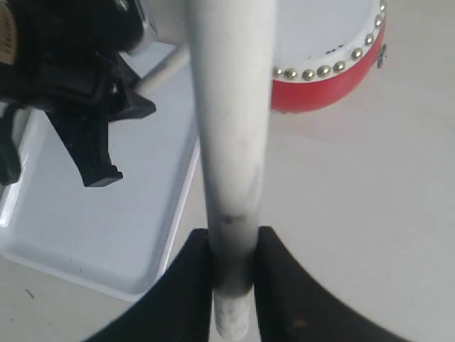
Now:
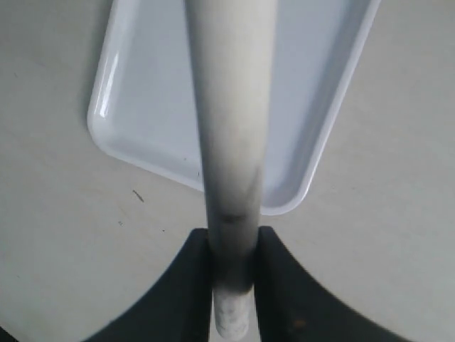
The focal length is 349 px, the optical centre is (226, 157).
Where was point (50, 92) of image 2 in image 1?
out of view
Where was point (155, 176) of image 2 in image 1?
[45, 275]
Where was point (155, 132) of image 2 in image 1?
[47, 237]
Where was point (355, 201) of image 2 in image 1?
hidden
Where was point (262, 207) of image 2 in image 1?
[130, 295]
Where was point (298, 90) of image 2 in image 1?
[156, 201]
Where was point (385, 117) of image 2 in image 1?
hidden
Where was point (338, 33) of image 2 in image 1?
[181, 163]
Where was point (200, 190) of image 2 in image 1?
[81, 285]
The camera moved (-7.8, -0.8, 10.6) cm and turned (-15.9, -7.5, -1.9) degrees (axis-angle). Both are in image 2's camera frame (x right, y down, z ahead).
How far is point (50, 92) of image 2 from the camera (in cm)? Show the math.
Match in image 1: out of view, so can't triangulate
Estimated depth ≈ 32.6 cm
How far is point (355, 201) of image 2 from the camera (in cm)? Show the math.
Match in image 1: hidden, so can't triangulate
Estimated depth ≈ 26.5 cm
